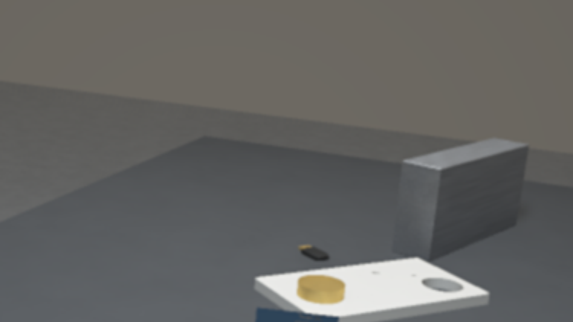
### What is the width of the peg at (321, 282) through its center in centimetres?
4.6

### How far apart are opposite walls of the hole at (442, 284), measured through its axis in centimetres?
4.3

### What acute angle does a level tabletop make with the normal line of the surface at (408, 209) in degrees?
0

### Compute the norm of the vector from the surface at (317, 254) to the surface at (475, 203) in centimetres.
22.1

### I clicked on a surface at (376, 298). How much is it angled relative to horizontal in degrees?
0

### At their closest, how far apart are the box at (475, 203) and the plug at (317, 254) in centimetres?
8.8

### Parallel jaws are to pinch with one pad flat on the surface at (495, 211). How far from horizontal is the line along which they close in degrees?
0

